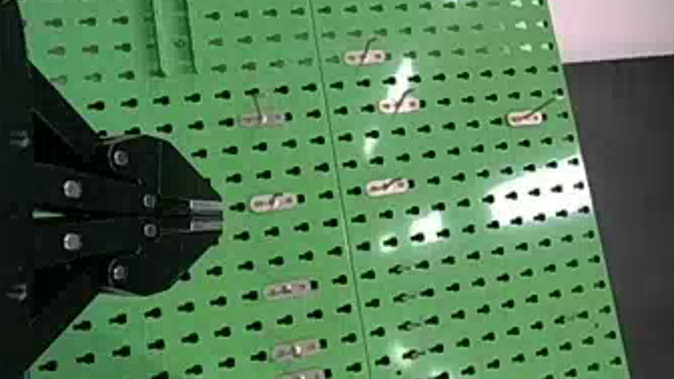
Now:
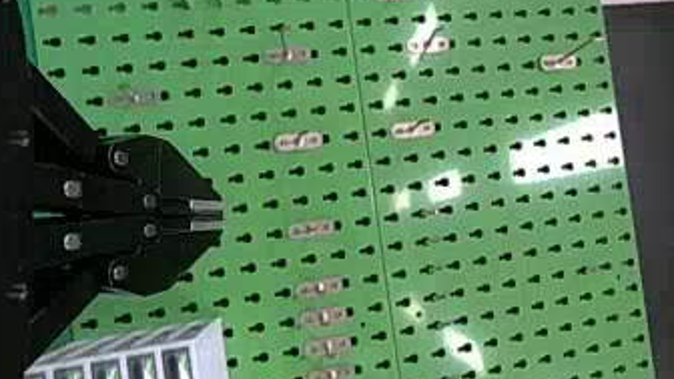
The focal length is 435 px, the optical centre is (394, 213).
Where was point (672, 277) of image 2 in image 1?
[650, 322]
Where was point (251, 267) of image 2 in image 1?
[226, 331]
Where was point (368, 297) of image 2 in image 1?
[346, 357]
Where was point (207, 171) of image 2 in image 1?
hidden
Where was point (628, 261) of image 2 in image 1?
[605, 309]
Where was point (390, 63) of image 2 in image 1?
[363, 123]
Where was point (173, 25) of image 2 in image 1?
[149, 92]
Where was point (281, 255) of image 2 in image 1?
[257, 317]
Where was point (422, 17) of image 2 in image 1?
[392, 79]
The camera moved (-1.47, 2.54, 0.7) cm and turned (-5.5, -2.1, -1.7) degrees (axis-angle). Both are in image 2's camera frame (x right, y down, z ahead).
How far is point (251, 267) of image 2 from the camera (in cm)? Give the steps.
Same point in image 1: (226, 331)
Lens distortion: small
With the camera's turn undone = (226, 331) rotated by (5.5, 2.1, 1.7) degrees = (245, 281)
Disparity in y = 281 - 267 = 14 px
Pixels from centre = 281 - 213 = 68 px
Depth = (focal length * move down - pixels from centre * move ahead) / disparity = (435 * 2.54 - 68 * 0.7) / 14 = (1104.9 - 47.6) / 14 = 1057.3 / 14 = 75.5 cm
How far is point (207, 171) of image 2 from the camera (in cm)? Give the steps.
Same point in image 1: hidden, so can't triangulate
Depth ~ 71.1 cm
